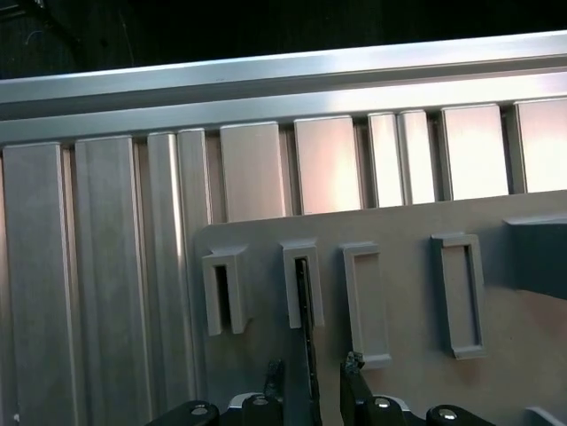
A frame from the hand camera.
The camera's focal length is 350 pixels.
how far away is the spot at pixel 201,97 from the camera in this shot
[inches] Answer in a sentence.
From where the picture was taken, the spot at pixel 201,97 is about 7.4 in away.

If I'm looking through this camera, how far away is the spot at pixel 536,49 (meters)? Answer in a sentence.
In camera coordinates, the spot at pixel 536,49 has a depth of 0.187 m.

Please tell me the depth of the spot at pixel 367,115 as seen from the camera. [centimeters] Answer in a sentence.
The distance from the camera to the spot at pixel 367,115 is 18.8 cm.

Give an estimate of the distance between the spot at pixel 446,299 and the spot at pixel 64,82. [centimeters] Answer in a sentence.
The spot at pixel 446,299 and the spot at pixel 64,82 sit about 22.7 cm from each other.

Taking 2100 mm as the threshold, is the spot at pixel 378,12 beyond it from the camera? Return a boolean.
false

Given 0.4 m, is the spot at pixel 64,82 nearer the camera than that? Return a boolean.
true

